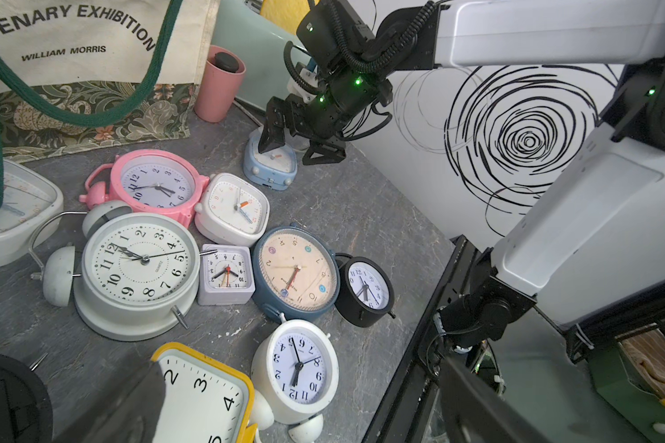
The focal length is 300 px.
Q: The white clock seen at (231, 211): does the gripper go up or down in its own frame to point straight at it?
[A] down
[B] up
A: A
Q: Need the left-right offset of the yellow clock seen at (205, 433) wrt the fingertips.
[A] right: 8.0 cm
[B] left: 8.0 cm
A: B
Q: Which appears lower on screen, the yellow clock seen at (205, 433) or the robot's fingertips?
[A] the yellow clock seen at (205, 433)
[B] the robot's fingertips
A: A
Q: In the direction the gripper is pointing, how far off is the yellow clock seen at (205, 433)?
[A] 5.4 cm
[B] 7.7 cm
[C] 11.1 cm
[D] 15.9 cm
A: B
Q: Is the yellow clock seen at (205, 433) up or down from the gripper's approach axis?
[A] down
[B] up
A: A
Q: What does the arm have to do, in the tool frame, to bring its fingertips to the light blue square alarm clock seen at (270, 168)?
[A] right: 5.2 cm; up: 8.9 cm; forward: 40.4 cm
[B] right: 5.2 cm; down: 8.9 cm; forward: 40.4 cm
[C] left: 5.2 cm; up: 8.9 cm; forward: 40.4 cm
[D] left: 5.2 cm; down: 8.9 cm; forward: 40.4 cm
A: D
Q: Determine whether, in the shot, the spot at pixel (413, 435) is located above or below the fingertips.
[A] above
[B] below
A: B
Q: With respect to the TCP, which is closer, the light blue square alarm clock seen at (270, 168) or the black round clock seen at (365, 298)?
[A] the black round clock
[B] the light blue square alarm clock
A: A
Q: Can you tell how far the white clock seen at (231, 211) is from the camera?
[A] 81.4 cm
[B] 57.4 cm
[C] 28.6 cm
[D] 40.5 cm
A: D
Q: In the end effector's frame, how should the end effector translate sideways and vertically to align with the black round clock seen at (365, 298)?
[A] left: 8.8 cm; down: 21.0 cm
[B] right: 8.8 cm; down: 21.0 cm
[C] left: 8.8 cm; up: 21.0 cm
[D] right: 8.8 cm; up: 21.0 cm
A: B
